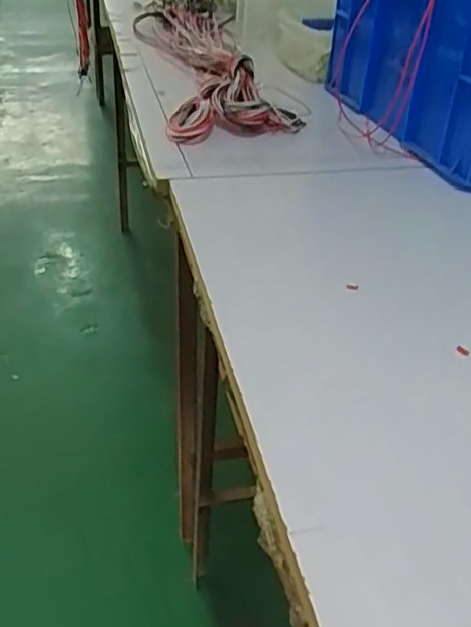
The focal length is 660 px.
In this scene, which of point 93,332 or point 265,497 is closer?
point 265,497

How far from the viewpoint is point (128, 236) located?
2.09m

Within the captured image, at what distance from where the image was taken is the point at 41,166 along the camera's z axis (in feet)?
8.28

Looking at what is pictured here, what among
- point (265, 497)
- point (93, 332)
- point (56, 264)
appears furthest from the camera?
point (56, 264)

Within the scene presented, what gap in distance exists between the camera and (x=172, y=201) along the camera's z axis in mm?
783

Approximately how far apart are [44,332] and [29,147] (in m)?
1.24

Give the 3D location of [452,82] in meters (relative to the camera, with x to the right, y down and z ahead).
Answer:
(0.261, -0.279, 0.793)

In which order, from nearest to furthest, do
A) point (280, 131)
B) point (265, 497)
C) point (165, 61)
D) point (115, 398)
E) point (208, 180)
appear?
point (265, 497)
point (208, 180)
point (280, 131)
point (165, 61)
point (115, 398)

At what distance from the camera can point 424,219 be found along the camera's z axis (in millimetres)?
869

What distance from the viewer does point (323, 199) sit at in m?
0.86

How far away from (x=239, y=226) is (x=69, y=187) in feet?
5.63

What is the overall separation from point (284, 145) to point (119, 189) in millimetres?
1318

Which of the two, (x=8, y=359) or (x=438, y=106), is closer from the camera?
(x=438, y=106)

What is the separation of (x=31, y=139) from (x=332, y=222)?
2223mm

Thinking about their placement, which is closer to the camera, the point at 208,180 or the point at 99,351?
the point at 208,180

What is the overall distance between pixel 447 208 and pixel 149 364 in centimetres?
91.6

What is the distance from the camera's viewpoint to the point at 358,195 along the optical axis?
2.826 feet

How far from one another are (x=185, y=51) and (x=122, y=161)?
3.124 feet

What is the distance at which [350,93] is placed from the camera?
100.3cm

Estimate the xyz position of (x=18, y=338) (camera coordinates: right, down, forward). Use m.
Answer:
(-0.591, 0.067, 1.777)

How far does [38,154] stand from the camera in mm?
2637

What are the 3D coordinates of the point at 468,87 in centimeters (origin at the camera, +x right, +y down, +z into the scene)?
(27.1, -26.4, 76.6)

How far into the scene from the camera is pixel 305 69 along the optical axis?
3.632 ft
